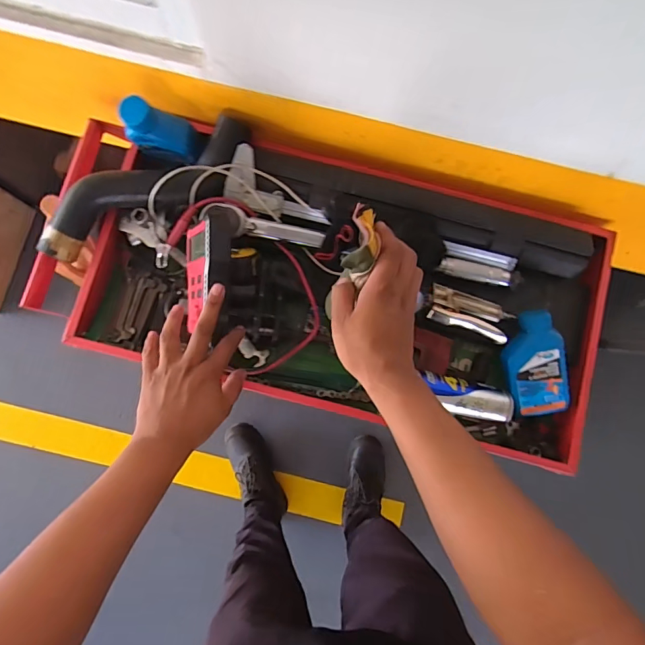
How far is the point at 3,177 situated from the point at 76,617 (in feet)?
4.027

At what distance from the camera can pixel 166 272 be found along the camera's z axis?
2.014ft

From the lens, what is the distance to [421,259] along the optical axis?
21.40 inches

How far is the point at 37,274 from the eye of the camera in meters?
0.576

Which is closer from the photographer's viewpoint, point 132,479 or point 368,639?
point 132,479

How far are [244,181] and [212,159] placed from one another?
51 mm

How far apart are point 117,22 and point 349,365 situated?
47.3 centimetres

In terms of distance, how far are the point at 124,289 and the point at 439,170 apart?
0.471 m

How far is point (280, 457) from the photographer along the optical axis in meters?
1.341

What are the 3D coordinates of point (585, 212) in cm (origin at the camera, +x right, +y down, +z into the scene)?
(36.4, -15.3, 59.5)

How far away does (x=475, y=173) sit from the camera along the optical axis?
1.844 ft

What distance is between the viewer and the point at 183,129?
0.563 m

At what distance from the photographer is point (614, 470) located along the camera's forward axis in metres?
1.698

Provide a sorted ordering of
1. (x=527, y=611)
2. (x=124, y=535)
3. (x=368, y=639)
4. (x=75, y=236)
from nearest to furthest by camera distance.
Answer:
(x=527, y=611), (x=124, y=535), (x=368, y=639), (x=75, y=236)

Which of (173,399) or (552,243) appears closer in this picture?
(173,399)

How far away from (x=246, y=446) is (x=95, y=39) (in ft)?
3.151

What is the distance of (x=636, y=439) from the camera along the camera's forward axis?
1.563 m

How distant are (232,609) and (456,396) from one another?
480 millimetres

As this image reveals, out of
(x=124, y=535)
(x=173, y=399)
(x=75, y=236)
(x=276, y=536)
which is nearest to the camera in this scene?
(x=124, y=535)

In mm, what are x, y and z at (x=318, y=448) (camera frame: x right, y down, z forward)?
(-13, 380, 1298)

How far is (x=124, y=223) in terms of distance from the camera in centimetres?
59.5

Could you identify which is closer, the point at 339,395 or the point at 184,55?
the point at 184,55

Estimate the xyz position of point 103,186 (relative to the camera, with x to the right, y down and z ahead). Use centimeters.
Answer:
(-28.2, -17.6, 55.5)
